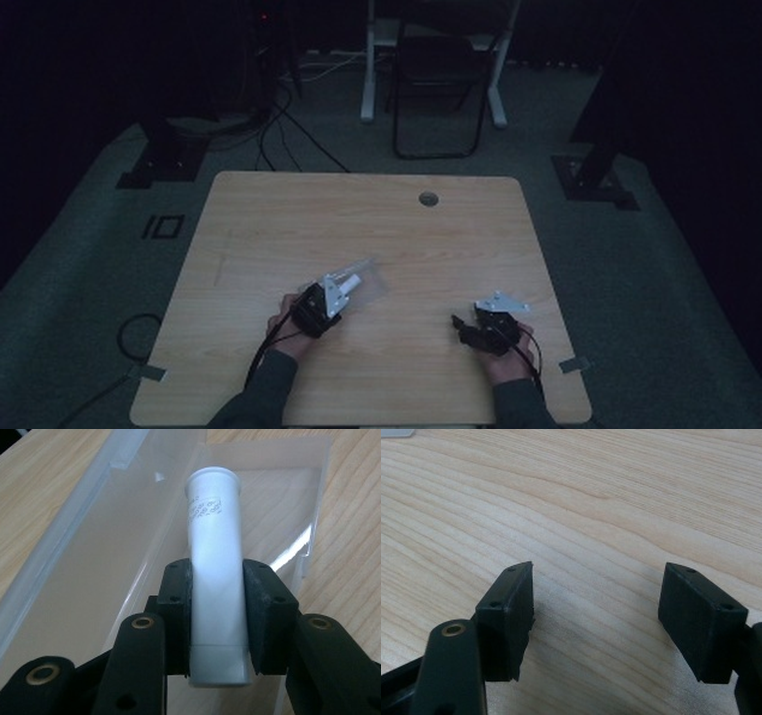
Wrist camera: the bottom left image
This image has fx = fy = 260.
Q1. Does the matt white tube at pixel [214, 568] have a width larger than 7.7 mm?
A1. yes

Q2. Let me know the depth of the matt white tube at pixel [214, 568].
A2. about 3.8 in

